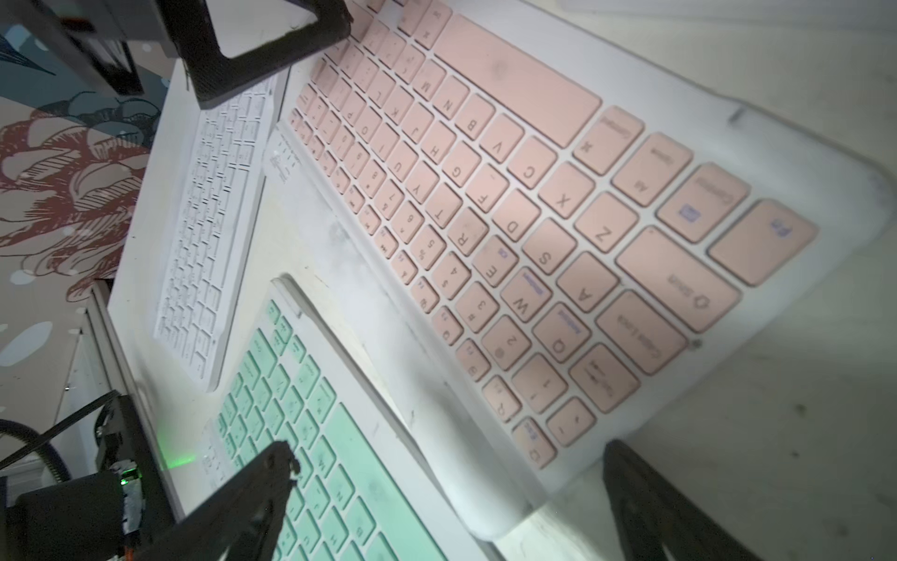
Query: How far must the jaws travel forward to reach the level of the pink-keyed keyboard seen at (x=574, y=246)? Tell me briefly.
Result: About 4.1 cm.
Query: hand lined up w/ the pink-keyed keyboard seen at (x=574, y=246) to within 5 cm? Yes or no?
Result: no
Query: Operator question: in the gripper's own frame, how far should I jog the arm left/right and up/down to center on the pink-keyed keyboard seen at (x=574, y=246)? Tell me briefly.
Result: Go 4.4 cm to the right and 4.7 cm up.
